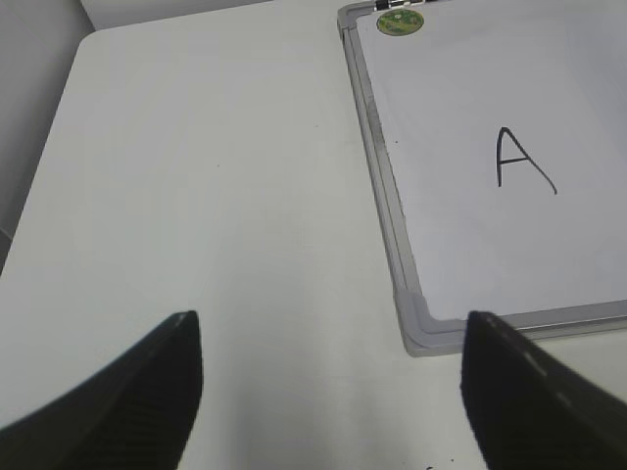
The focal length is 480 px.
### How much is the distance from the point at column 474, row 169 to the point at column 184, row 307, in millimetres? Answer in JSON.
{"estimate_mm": 280}

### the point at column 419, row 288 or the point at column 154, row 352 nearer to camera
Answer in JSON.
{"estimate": "point at column 154, row 352"}

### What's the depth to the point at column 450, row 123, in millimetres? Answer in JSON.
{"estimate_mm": 474}

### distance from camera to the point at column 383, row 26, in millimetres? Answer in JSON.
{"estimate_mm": 577}

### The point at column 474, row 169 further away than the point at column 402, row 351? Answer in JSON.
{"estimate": true}

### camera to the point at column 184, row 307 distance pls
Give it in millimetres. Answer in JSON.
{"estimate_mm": 395}

